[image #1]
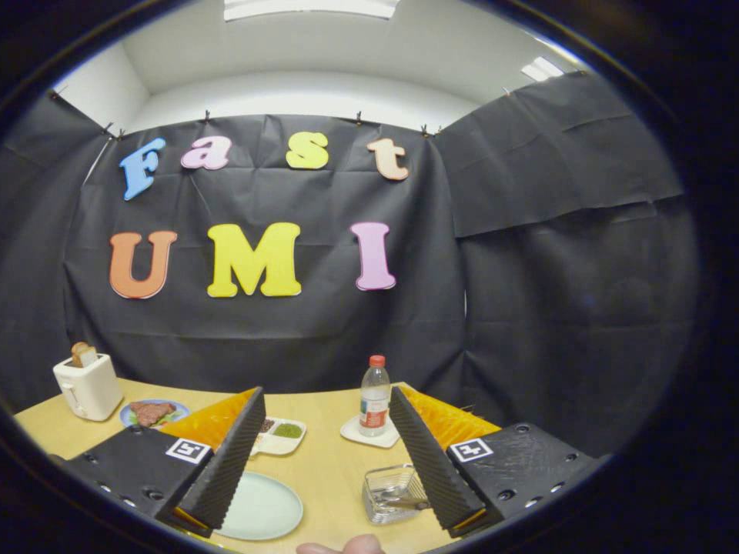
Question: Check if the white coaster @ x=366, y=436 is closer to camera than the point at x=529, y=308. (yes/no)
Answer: yes

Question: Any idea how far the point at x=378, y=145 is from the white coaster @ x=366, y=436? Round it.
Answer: about 142 cm

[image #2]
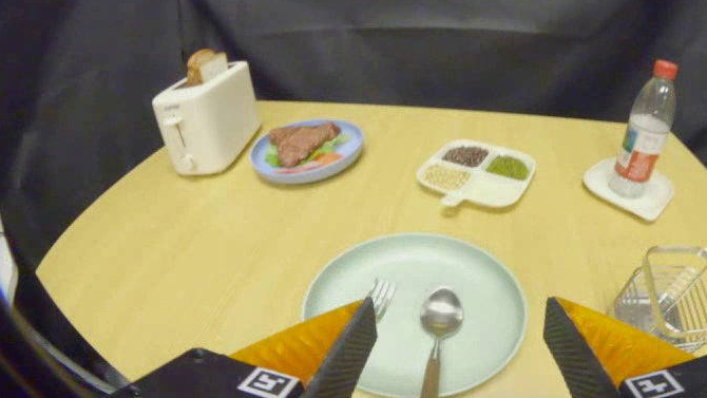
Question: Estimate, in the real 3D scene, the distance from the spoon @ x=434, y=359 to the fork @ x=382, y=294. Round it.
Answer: about 10 cm

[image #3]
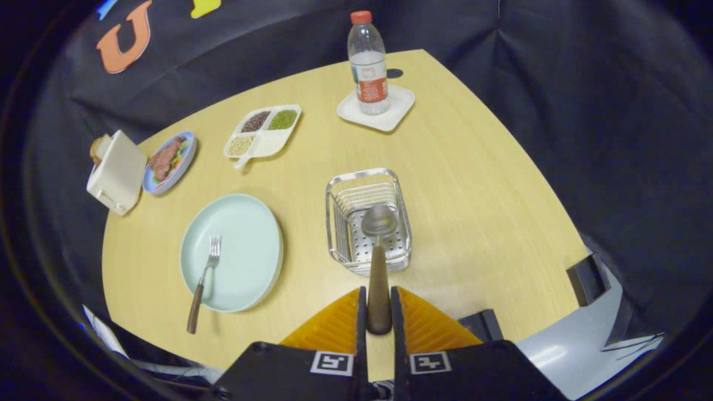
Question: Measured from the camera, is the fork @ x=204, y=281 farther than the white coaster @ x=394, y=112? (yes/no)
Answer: no

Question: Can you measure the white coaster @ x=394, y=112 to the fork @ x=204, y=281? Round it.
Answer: about 48 cm

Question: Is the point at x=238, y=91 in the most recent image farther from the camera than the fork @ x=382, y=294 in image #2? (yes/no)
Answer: yes

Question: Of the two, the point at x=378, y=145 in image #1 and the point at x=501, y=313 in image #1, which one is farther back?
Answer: the point at x=378, y=145 in image #1

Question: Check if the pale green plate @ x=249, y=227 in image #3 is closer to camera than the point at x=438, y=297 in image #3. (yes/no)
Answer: no

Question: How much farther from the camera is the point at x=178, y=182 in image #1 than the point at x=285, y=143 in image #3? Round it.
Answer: 30 cm

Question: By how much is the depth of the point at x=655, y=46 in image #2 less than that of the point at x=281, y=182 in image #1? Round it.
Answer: 40 cm

